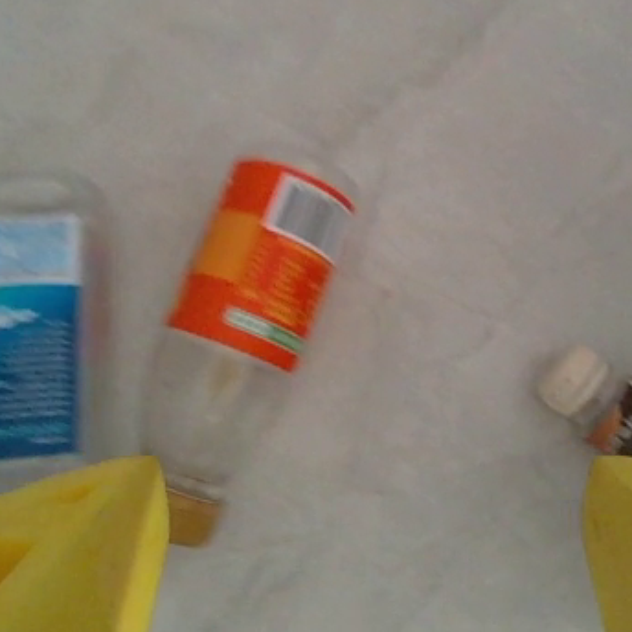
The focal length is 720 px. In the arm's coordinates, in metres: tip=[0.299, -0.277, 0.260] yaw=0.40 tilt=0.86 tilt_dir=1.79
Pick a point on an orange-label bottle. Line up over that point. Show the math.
Orange-label bottle: pixel (263, 261)
Spot straight below the gripper: (259, 507)
Error right in the picture ≈ -0.007 m
Error up in the picture ≈ 0.089 m
Picture right, in the arm's axes = (cos(yaw), sin(yaw)) = (cos(0.40), sin(0.40)) = (0.921, 0.389)
Picture up, in the arm's axes = (-sin(yaw), cos(yaw)) = (-0.389, 0.921)
Move = error right × picture right + error up × picture up = -0.007 × (0.921, 0.389) + 0.089 × (-0.389, 0.921) = (-0.041, 0.079) m
Target = tip + move = (0.299, -0.277) + (-0.041, 0.079) = (0.258, -0.198) m
Length of the move = √((-0.041)² + 0.079²) = 0.089 m
Lined up before the move (within 0.02 m)? 0.089 ≥ 0.02, so no
